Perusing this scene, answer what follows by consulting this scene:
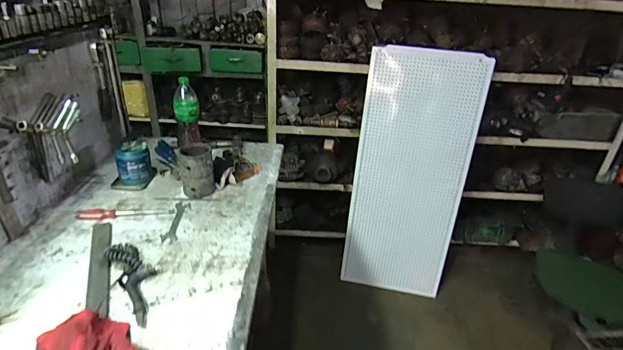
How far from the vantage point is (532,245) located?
2.16 metres

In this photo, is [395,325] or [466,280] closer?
[395,325]

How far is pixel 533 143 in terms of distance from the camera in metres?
1.90

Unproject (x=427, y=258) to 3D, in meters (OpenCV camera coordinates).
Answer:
(0.594, 0.427, 1.865)

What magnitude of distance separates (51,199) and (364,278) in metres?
1.46

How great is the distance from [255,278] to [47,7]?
0.85 m

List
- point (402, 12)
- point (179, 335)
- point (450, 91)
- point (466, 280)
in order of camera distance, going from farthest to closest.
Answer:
point (466, 280) → point (402, 12) → point (450, 91) → point (179, 335)

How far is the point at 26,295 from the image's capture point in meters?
0.71

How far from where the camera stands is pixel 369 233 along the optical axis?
1875 mm

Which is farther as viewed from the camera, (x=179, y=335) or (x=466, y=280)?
(x=466, y=280)

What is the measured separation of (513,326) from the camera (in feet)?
5.59

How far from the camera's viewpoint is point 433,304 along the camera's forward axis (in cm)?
185.2

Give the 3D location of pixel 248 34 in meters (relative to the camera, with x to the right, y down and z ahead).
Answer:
(-0.321, -0.714, 1.850)

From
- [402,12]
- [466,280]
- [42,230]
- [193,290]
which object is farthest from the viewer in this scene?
[466,280]

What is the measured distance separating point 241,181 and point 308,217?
102.5 cm

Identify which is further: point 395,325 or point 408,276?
point 408,276

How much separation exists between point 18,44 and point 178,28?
120.6 cm

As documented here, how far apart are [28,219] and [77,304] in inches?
13.41

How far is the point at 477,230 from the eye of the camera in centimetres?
204.8

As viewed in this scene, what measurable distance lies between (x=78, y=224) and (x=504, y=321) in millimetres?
1814

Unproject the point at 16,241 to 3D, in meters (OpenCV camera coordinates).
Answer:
(-0.683, 0.153, 0.845)

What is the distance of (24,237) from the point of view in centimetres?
85.6

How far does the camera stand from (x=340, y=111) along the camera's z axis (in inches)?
74.18
